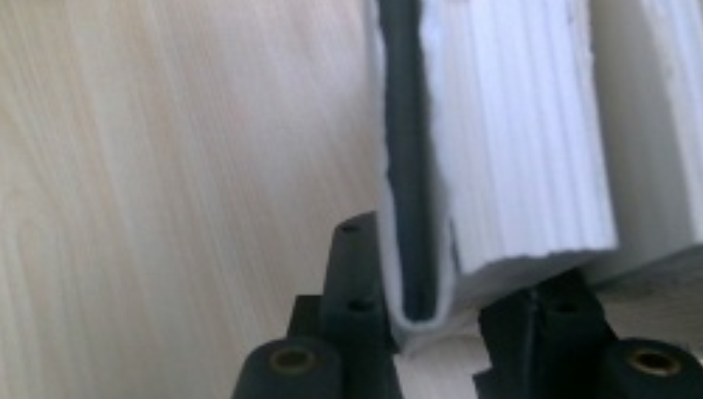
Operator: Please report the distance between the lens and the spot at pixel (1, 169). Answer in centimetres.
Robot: 25.1 centimetres
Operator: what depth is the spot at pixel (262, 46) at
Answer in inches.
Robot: 10.9 inches
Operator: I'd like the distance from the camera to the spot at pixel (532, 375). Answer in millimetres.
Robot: 80 millimetres
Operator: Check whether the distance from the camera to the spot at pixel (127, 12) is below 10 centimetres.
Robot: no
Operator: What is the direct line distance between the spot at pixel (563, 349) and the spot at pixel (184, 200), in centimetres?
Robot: 20.2 centimetres
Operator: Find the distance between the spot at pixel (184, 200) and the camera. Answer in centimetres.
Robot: 25.4 centimetres
